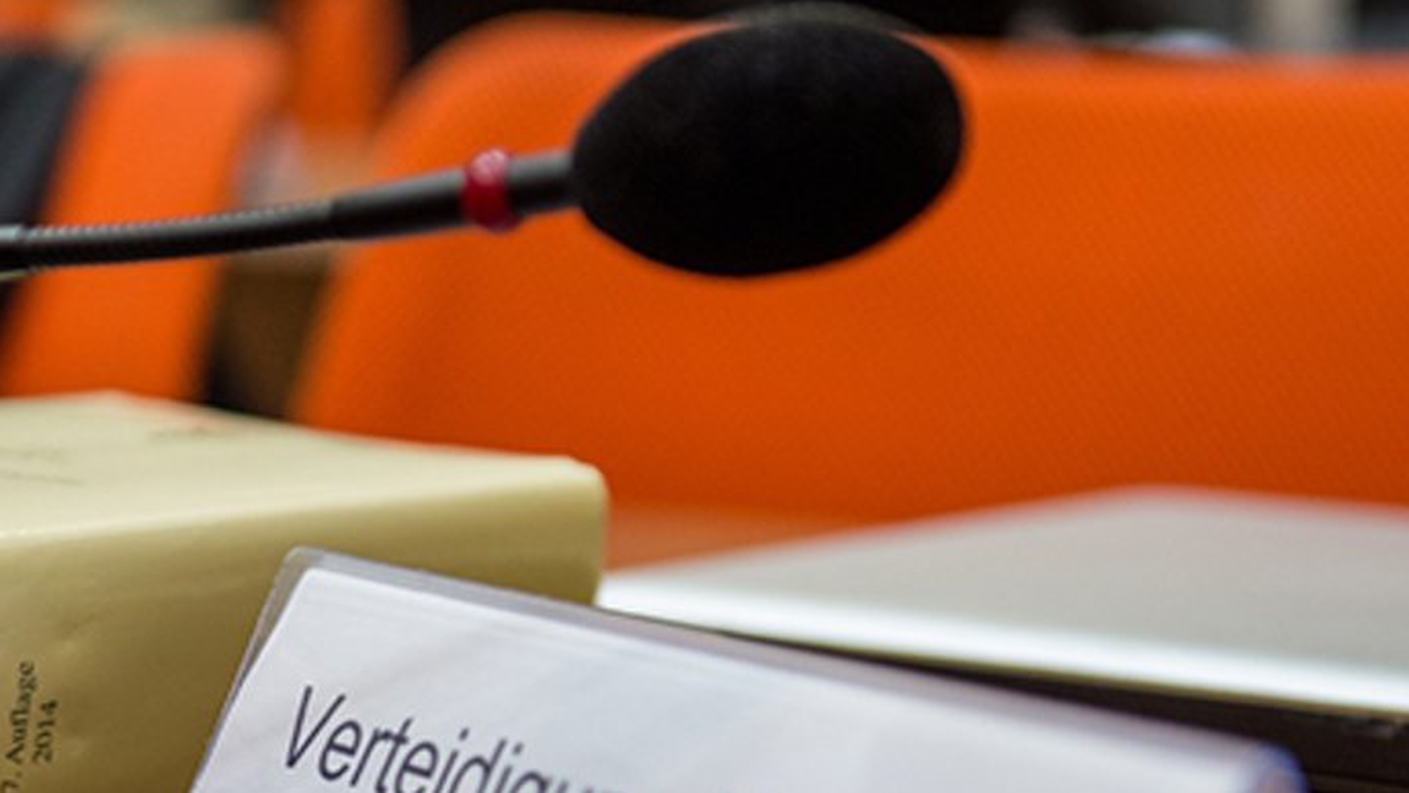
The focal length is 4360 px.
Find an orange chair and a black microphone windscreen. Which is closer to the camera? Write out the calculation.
Orange chair: pixel (41, 328), depth ~ 158.5 cm
Black microphone windscreen: pixel (769, 146), depth ~ 69.1 cm
Compare the depths: 69.1 < 158.5
Closer to the camera: black microphone windscreen
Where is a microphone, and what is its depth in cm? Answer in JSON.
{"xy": [629, 173], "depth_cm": 69.3}
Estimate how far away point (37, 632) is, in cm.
72.4
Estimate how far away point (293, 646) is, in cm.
71.3
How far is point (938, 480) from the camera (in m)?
1.410
